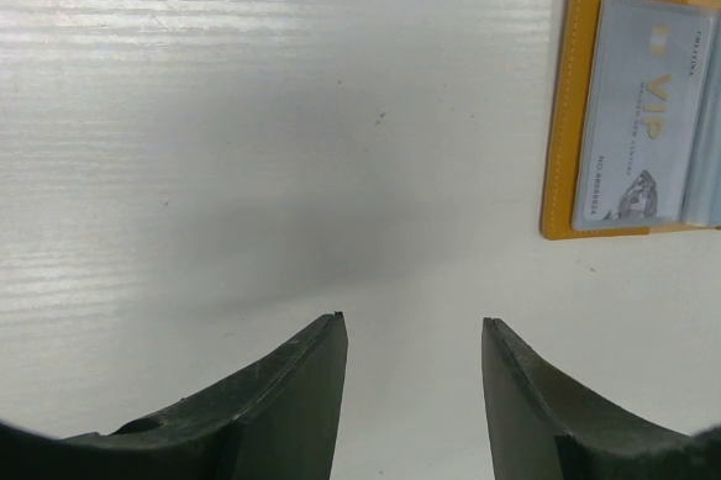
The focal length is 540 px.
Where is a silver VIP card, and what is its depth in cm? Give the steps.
Position in the image: (654, 32)
Opposite edges: (625, 226), (660, 1)
Span in the image = √((660 - 625)² + (226 - 1)²) = 228 px
True span ≈ 9.2 cm
Distance = focal length · true span / span in the image = 540 · 9.2 / 228 = 21.8 cm
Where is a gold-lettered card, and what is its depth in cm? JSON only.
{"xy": [695, 124], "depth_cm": 23.7}
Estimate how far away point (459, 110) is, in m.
0.20
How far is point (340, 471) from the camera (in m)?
0.23
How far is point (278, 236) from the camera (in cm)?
19.4
